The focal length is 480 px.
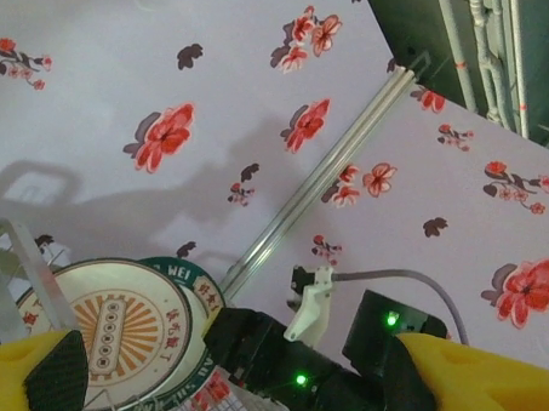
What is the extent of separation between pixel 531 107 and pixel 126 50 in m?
4.245

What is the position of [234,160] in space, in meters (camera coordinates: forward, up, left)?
(0.792, 0.075, 0.068)

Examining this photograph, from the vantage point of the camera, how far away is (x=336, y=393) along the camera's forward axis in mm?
395

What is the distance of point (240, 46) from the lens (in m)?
0.669

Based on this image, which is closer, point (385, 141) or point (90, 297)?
point (90, 297)

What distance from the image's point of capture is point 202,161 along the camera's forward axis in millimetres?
746

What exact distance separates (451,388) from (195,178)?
0.704 m

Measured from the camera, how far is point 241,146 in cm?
78.6

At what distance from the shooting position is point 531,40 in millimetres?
3343

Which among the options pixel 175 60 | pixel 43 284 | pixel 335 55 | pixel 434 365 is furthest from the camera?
pixel 335 55

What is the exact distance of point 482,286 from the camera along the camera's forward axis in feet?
2.620

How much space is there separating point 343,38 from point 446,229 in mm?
372

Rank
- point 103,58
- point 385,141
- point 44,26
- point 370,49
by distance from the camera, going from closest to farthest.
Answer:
point 44,26
point 103,58
point 370,49
point 385,141

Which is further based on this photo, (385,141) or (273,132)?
(385,141)

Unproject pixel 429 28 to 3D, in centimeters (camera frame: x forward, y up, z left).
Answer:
(334.9, 123.6, -107.7)

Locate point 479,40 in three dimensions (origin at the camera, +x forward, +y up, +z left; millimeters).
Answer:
(3070, 1047, -1291)

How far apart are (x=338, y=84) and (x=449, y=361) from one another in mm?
825

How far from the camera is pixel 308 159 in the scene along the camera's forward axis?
0.928m

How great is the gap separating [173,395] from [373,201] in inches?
22.36

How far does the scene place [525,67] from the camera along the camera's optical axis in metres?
3.409

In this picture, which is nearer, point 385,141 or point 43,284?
point 43,284

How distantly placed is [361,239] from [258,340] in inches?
20.00

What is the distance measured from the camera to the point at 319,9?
72.8cm
